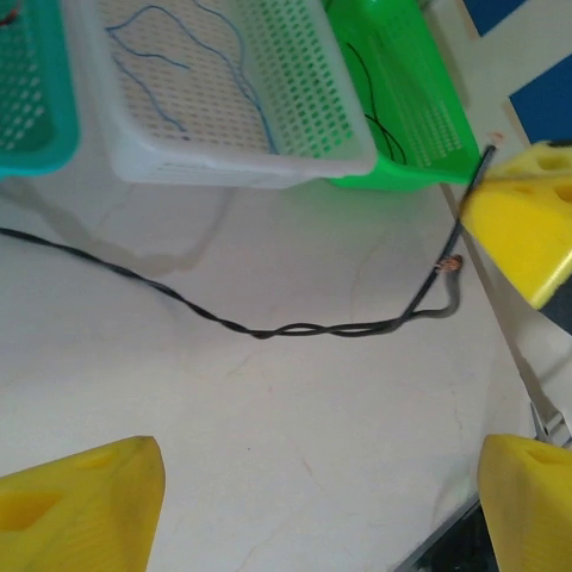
<question>Compared with the left side of the image, does the right side show more or less of the teal basket seen at (x=28, y=134)?</question>
<answer>Less</answer>
<question>If x were measured rightward from the left edge, which of the teal basket seen at (x=28, y=134) and the image centre would have the higher x, the centre or the object?</question>
<answer>The centre</answer>
